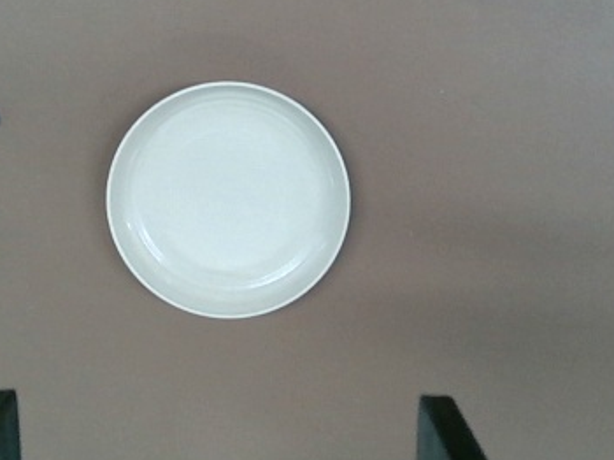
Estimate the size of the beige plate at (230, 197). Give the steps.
Physical span: about 20.1 cm
Edge pixels: (106, 201), (351, 201)
Span in pixels = 351 - 106 = 245 px
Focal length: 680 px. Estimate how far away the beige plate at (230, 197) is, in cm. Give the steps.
Distance = focal length * physical span / span in pixels = 680 * 20.1 / 245 = 55.8 cm
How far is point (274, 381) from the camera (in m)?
0.610
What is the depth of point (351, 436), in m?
0.619
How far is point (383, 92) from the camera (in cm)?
56.1
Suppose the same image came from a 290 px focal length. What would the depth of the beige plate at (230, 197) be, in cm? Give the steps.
Distance = focal length * physical span / span in pixels = 290 * 20.1 / 245 = 23.8 cm
